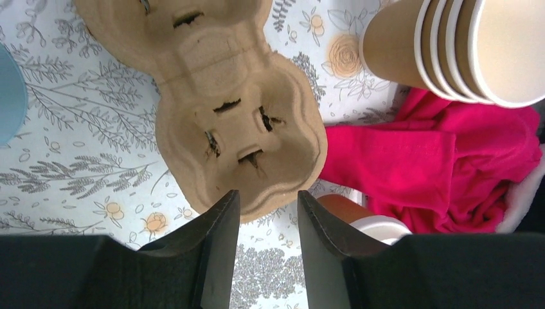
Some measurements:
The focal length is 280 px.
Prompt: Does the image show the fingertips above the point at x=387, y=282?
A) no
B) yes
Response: B

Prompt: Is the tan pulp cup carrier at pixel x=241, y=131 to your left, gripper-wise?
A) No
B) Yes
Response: B

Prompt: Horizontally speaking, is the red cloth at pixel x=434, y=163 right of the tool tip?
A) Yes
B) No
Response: A

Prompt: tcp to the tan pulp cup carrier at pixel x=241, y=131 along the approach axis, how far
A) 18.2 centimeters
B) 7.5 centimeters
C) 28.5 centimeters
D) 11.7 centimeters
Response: B

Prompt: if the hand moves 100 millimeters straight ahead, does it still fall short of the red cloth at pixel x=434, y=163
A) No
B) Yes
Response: A

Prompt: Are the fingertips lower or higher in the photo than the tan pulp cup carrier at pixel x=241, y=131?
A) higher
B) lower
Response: B

